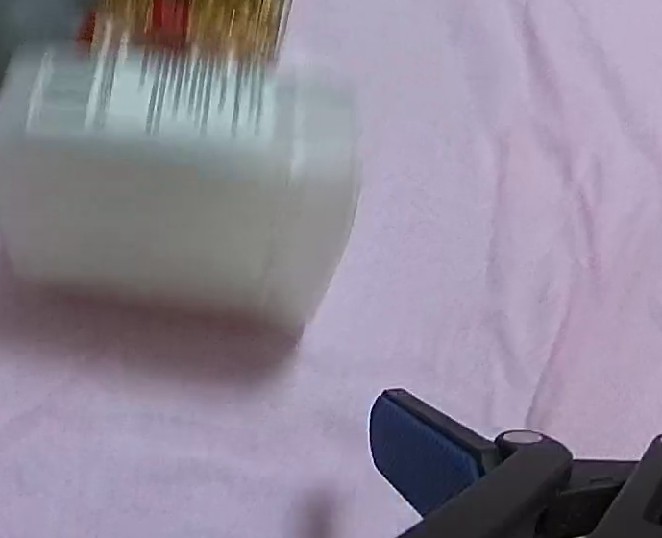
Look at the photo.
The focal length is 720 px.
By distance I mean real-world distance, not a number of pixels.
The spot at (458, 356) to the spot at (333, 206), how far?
~7.5 cm
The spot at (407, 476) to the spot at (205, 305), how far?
~8.3 cm
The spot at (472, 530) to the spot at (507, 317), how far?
~14.6 cm
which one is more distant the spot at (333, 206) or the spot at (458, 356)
The spot at (458, 356)
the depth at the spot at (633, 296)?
~22.9 cm
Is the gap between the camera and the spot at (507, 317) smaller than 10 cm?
No
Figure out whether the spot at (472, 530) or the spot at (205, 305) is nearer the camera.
The spot at (472, 530)
